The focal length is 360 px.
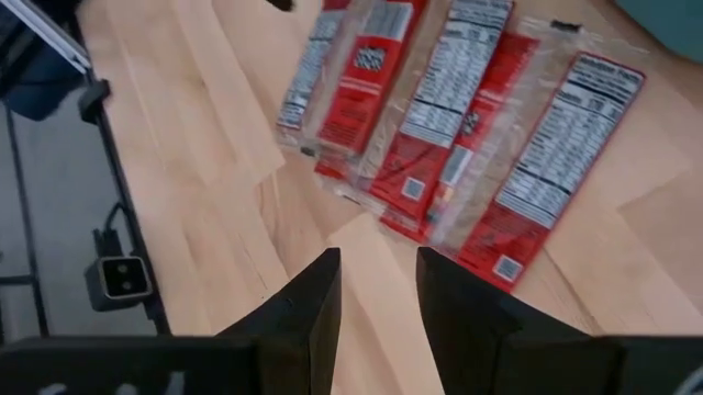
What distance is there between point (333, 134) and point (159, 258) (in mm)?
239

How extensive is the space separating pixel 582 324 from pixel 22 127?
2811 millimetres

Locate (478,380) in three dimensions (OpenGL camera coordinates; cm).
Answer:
(2.5, -3.5, -6.7)

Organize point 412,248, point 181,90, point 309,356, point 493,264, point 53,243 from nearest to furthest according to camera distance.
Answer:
point 309,356 < point 493,264 < point 412,248 < point 181,90 < point 53,243

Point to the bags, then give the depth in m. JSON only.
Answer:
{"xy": [461, 110], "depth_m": 0.235}

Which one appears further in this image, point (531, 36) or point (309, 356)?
point (531, 36)

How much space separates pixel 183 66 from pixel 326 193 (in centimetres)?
23.8

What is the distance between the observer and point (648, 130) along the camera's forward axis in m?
0.212

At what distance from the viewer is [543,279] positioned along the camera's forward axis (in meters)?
0.225

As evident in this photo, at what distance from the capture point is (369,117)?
254 mm

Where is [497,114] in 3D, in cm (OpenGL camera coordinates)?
(10.2, 5.7, -23.9)

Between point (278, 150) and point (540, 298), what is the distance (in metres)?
0.237

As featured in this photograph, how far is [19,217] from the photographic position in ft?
6.400

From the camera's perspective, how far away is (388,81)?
25.3cm

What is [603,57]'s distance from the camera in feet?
0.725

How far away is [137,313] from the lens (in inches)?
14.56

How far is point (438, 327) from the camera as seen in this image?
8.6 centimetres

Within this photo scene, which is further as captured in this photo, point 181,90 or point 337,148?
point 181,90
